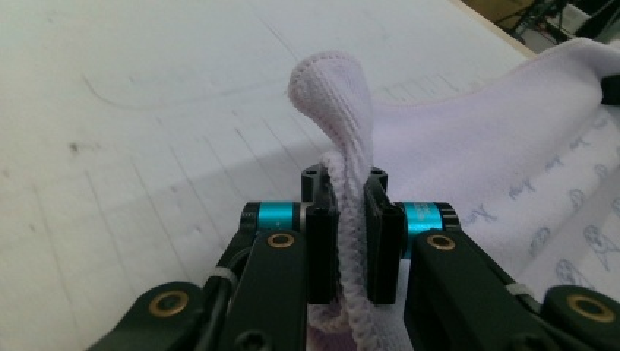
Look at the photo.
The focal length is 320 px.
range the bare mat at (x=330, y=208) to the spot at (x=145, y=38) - Can't see any bare mat
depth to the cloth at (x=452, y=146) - 7.9 inches
